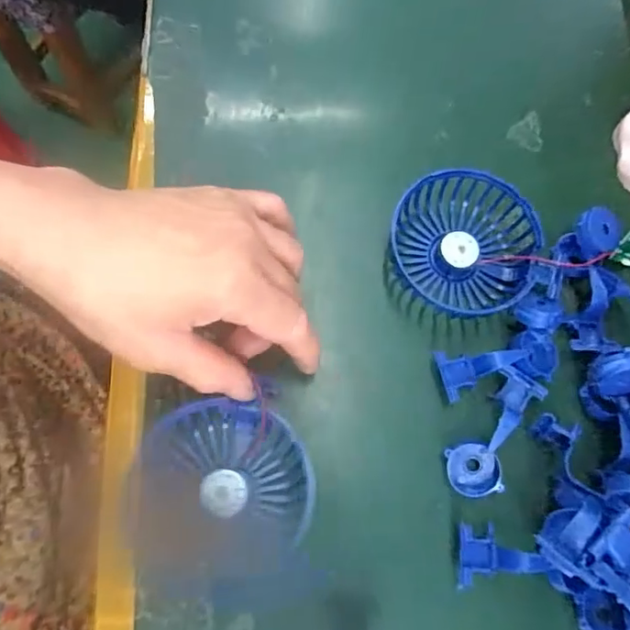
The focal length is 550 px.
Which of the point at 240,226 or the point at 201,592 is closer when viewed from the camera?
the point at 240,226

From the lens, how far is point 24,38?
39.28 inches

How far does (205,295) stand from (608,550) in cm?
21.7

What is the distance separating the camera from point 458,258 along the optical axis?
0.33 metres

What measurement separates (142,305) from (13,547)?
19.2 centimetres

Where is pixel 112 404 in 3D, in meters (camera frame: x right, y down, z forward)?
(-0.112, 0.049, 0.311)

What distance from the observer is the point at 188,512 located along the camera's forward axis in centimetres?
30.0

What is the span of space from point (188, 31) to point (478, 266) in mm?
256

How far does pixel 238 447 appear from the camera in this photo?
307mm

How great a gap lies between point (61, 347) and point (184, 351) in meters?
0.21

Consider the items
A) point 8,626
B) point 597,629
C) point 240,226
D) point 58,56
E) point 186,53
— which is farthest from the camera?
point 58,56

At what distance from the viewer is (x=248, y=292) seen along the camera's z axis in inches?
9.40

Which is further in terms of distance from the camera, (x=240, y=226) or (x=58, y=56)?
(x=58, y=56)

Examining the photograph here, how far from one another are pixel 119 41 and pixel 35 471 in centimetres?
94.7

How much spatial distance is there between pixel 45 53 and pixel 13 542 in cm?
98.8

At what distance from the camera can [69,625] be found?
34.5cm

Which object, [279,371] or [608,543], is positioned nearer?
[608,543]

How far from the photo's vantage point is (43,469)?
342mm

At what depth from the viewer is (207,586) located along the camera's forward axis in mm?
293

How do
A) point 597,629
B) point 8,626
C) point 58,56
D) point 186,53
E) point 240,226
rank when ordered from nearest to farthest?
point 240,226 → point 597,629 → point 8,626 → point 186,53 → point 58,56

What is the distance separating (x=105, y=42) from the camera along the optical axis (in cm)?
103.4

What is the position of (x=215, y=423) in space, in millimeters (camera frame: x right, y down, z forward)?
(-54, 59, 306)

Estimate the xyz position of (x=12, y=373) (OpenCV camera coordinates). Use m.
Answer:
(-0.197, 0.038, 0.370)
